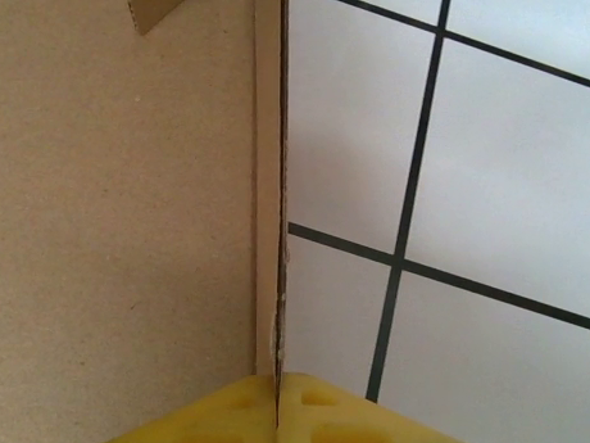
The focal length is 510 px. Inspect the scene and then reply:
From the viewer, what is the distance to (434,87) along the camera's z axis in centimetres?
19.6

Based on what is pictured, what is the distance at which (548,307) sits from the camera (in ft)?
0.574

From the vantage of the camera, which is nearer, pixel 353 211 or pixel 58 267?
pixel 58 267

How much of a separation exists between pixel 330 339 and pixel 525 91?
0.128 meters

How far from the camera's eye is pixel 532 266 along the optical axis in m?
0.179

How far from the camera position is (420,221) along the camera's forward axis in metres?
0.176

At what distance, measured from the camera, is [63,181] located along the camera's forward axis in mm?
142

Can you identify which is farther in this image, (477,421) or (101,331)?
(477,421)

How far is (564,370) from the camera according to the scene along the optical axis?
0.554 feet

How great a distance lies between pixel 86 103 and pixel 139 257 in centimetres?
5.1

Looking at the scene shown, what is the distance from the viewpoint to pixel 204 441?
0.232ft

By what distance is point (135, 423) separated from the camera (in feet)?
0.421

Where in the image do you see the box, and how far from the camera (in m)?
(48, 184), 0.141 m

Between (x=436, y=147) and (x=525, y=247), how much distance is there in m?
0.047

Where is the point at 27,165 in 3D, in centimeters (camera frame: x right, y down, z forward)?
(-7.8, -1.6, 14.2)

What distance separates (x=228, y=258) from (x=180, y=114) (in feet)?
0.154

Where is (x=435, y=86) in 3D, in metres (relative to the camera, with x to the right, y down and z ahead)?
(0.054, -0.052, 0.197)
